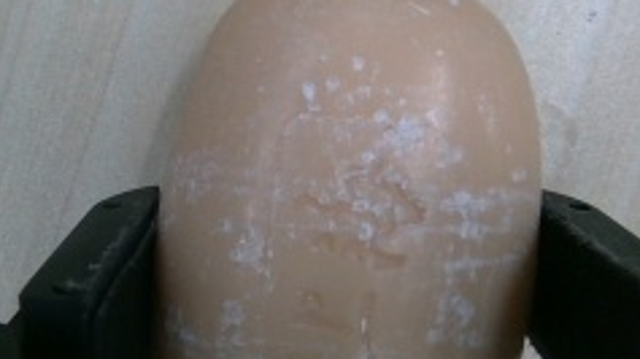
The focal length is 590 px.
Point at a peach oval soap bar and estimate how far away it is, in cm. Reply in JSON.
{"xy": [352, 187], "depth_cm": 7.0}
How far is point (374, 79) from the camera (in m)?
0.071
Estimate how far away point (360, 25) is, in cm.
7.3
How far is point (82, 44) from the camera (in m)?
0.106
